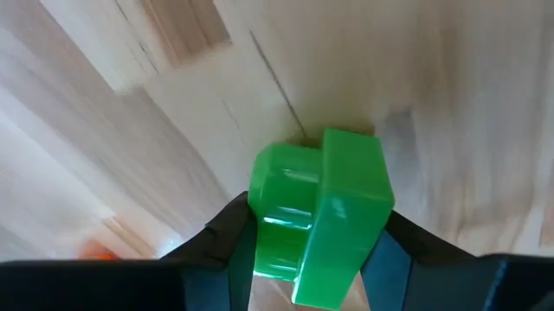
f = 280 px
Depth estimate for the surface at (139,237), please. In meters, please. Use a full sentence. Seen from the camera, the surface at (139,237) lies at a depth of 0.133 m.
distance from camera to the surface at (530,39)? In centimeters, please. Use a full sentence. The distance between the lens and the surface at (530,39) is 7.4 cm.
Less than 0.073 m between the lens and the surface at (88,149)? no
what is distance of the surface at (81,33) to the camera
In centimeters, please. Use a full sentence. The surface at (81,33) has a depth from the camera of 7.9 cm.
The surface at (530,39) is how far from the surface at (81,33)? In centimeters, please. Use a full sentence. The actual distance between the surface at (81,33) and the surface at (530,39) is close to 12.3 cm.
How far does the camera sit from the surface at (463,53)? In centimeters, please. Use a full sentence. From the lens, the surface at (463,53) is about 7.7 cm away.
